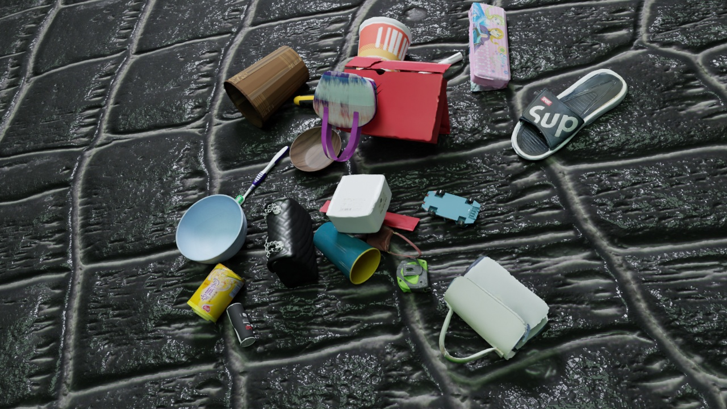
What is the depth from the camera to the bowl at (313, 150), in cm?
115.1
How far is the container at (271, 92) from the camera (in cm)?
123.5
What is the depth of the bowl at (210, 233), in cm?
108.6
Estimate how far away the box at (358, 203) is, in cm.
99.0
